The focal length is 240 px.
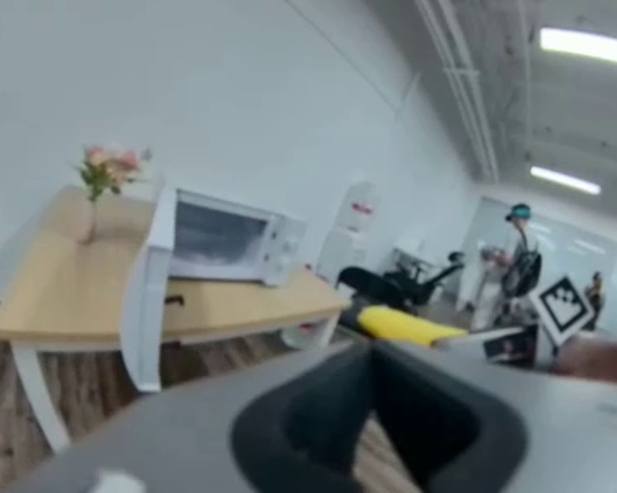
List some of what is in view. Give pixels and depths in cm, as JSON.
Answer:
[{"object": "white microwave", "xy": [223, 239], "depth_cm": 77.4}]

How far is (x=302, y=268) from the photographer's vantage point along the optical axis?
1129 millimetres

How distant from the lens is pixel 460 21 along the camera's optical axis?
60.55 inches

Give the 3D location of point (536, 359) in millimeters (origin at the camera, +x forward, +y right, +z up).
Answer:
(171, 220, -124)

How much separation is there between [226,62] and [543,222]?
5941mm

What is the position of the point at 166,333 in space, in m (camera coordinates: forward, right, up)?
(0.505, -0.307, -0.186)

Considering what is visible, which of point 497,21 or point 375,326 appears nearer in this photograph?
point 375,326

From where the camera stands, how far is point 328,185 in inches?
81.17

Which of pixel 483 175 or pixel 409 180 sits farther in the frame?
pixel 483 175

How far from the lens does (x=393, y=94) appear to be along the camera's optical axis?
6.870 ft

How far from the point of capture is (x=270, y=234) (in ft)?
2.627

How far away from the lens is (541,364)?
167 millimetres

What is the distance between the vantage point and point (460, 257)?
2.483 meters

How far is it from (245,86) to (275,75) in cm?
21.9

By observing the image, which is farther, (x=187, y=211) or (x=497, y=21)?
(x=497, y=21)

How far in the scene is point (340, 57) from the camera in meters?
1.550

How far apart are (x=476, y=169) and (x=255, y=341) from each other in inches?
215.96

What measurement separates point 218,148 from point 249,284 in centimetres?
93.9
